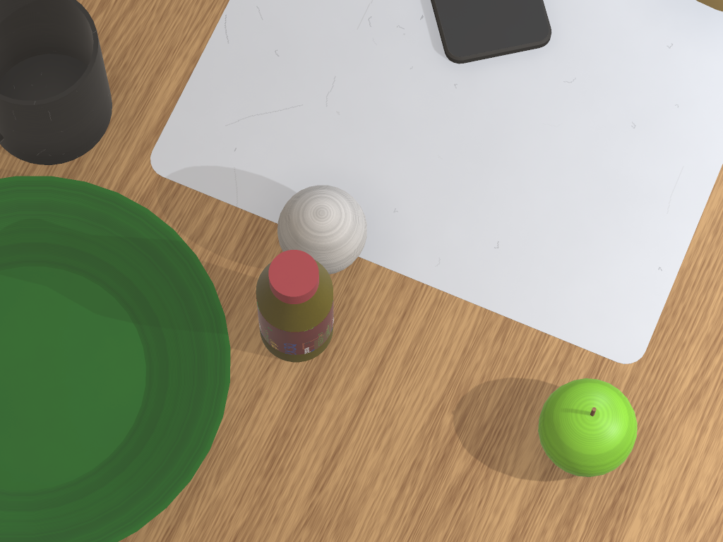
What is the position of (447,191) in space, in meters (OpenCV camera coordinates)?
(0.056, -0.052, 1.461)

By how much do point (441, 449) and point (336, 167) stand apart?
202 millimetres

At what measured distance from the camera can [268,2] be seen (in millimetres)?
1509

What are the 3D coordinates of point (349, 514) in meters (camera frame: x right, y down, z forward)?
(-0.008, 0.150, 1.384)

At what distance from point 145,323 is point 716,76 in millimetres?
412

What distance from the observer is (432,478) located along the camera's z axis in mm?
1393

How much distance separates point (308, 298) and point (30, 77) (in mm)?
274

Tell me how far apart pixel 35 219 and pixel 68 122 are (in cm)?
6.8

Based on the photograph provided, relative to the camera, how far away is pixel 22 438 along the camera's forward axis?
1.395 meters

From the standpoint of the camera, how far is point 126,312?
1425 mm

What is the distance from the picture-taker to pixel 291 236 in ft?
4.589

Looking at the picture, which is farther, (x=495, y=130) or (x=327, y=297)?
(x=495, y=130)

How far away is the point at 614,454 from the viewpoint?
1.354 metres

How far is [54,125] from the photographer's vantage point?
141.1 centimetres

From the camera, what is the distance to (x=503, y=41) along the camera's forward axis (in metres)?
1.491

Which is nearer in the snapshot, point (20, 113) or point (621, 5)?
point (20, 113)

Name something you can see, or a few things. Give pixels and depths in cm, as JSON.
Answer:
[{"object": "ball", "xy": [323, 226], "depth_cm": 139.1}]
